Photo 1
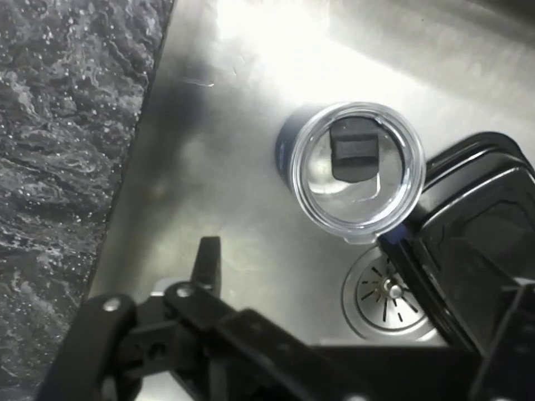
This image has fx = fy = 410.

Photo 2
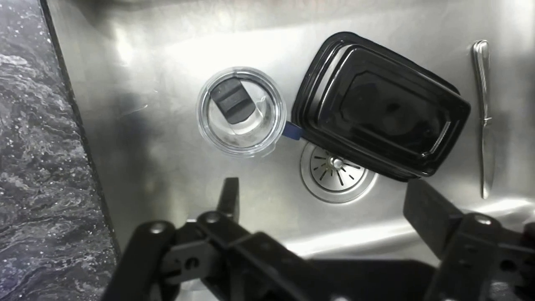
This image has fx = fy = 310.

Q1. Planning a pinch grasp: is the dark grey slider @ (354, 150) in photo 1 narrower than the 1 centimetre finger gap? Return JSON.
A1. {"result": false}

